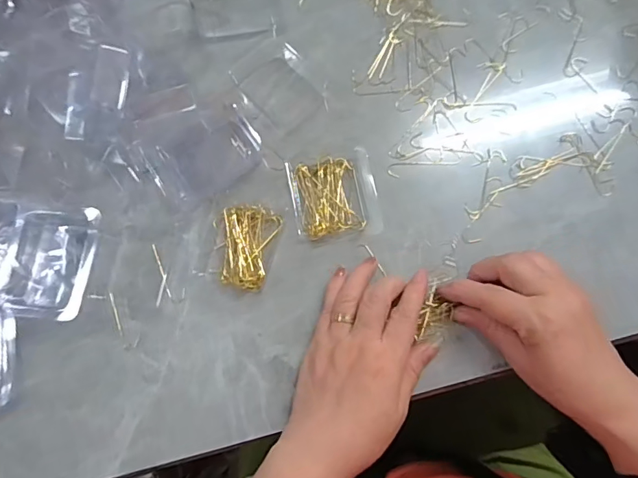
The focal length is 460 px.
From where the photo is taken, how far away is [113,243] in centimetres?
39.6

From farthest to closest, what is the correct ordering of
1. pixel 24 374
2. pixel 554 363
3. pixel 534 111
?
pixel 534 111, pixel 24 374, pixel 554 363

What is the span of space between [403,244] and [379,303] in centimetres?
7.0

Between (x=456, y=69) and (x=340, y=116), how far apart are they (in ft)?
0.38

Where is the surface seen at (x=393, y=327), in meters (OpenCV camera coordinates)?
(0.052, 0.062, 0.325)

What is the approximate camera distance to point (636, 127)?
1.322 feet

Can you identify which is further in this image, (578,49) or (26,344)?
(578,49)

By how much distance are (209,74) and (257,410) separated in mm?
300

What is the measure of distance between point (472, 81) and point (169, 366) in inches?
14.14

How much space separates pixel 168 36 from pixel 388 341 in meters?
0.36

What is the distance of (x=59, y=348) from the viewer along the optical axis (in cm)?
37.0

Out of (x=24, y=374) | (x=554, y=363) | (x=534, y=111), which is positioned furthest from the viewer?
(x=534, y=111)

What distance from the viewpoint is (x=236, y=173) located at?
409mm

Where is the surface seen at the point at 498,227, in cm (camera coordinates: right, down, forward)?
(14.8, -1.0, 38.0)

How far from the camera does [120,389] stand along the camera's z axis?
359 millimetres

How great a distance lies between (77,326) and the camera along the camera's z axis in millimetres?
371

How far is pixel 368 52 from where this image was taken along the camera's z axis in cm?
43.5

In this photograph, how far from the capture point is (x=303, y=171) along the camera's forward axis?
15.44 inches

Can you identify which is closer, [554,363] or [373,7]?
[554,363]

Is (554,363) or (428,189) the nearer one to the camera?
(554,363)

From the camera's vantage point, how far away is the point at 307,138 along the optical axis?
0.41 metres

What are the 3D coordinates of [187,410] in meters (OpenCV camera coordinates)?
(-0.101, 0.131, 0.353)

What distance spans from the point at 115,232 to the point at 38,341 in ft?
0.35
